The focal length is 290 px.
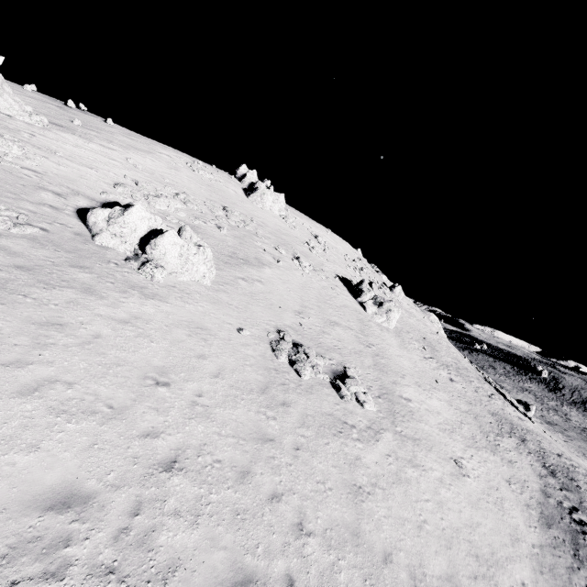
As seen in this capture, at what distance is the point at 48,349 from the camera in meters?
9.00

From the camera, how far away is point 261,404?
39.8 ft

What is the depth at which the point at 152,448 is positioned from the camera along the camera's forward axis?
26.9ft

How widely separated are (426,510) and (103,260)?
18.4 m

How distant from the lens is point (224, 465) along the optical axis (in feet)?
29.2

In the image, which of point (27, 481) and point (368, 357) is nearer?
point (27, 481)

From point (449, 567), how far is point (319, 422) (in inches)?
255

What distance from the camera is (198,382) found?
36.9ft

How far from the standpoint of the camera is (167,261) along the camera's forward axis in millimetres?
16203

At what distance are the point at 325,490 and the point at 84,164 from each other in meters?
27.1

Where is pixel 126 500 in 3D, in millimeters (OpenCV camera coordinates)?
(-3910, 4831, 6855)

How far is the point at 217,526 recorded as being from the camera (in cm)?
741

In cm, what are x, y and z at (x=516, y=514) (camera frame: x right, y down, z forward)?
(1191, 1176, 1565)

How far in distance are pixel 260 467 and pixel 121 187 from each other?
22.0m

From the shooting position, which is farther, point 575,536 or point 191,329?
point 575,536

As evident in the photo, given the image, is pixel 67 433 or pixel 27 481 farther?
pixel 67 433

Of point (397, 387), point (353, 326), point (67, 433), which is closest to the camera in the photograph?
point (67, 433)

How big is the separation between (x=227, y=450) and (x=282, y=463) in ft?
6.80

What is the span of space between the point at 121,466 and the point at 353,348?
17.7m

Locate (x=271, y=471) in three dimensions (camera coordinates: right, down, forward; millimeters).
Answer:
(-708, 5860, 9641)

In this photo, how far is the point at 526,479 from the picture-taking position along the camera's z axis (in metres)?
19.5

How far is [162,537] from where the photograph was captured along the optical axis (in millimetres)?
6629

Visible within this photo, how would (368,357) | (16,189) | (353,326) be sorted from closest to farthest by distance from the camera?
(16,189) < (368,357) < (353,326)
